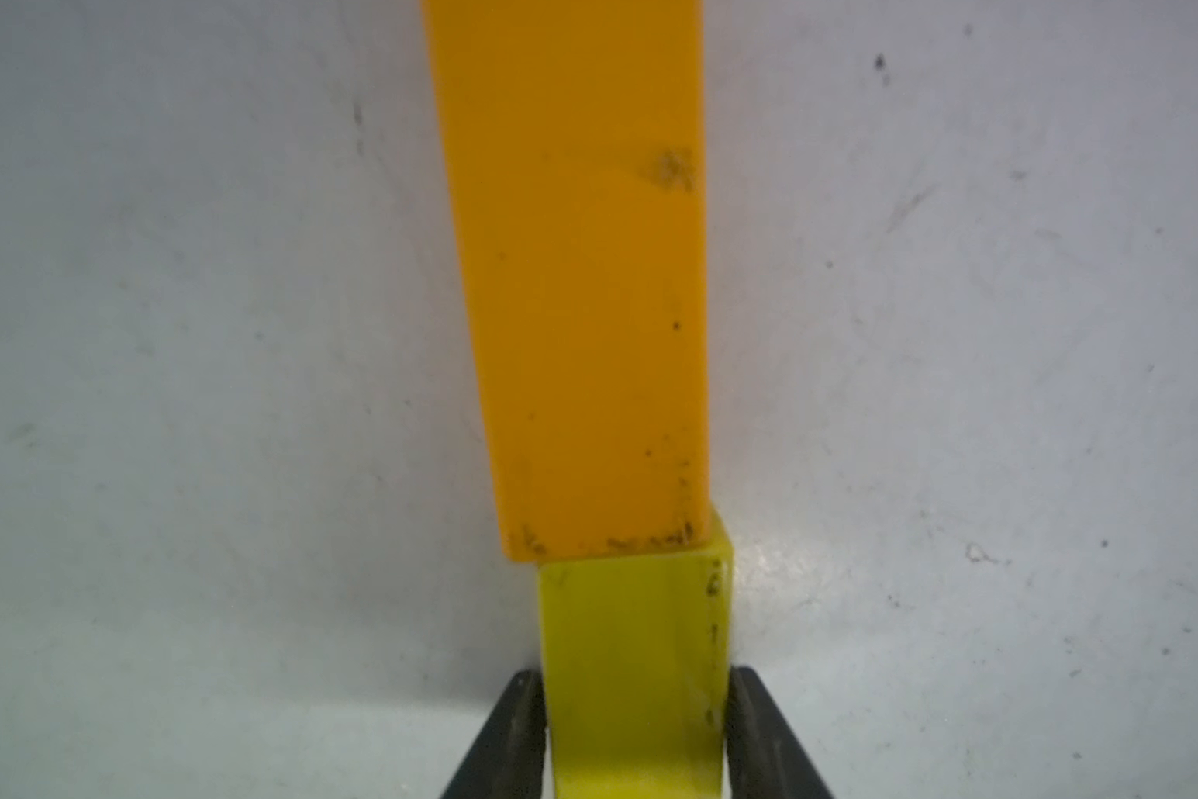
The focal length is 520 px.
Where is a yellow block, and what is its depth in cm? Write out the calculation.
Location: (633, 617)
Endpoints: (545, 689), (726, 689)
Apparent size = 726 − 545 = 181 px
Actual size ≈ 2.7 cm
Depth = focal length × actual size ÷ apparent size = 520 × 2.7 ÷ 181 = 7.8 cm
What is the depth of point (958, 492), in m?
0.089
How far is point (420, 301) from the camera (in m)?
0.071
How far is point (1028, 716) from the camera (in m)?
0.108
